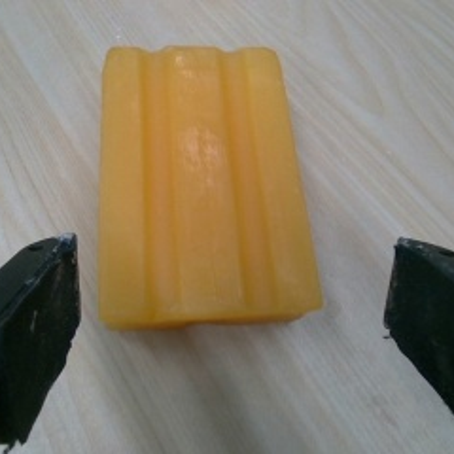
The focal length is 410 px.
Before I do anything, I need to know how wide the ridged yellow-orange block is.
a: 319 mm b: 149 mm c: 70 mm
c: 70 mm

